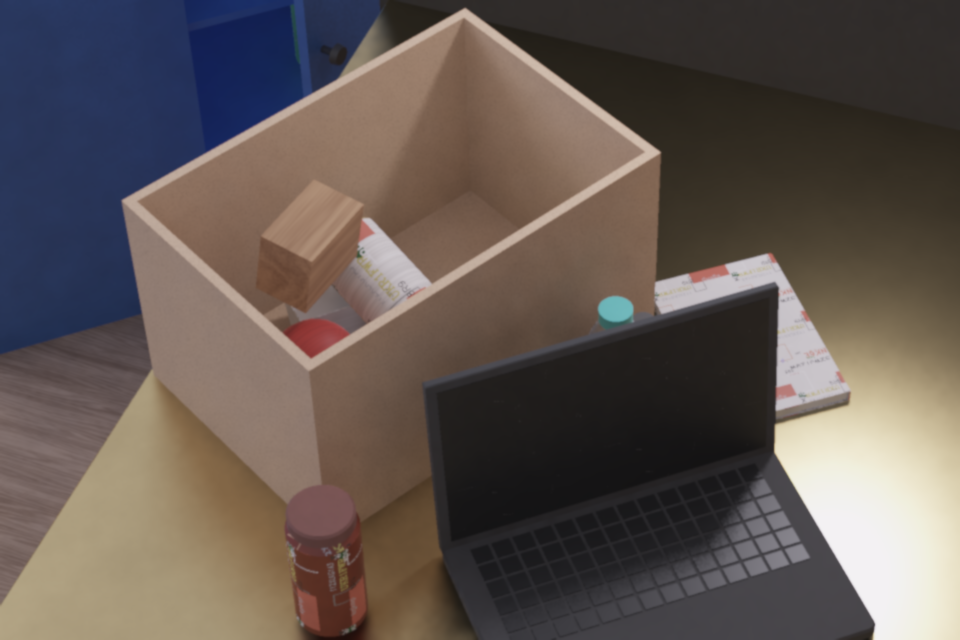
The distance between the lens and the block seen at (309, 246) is 2.03 metres.
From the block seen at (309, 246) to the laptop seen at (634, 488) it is 0.35 metres.
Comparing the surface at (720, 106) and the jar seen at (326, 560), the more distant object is the surface at (720, 106).
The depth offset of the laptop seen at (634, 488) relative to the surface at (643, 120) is -0.35 metres.
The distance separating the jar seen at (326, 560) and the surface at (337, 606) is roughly 0.06 metres.
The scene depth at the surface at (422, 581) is 2.03 metres.
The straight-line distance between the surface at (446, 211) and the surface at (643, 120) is 0.24 metres.
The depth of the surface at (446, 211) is 2.34 metres.
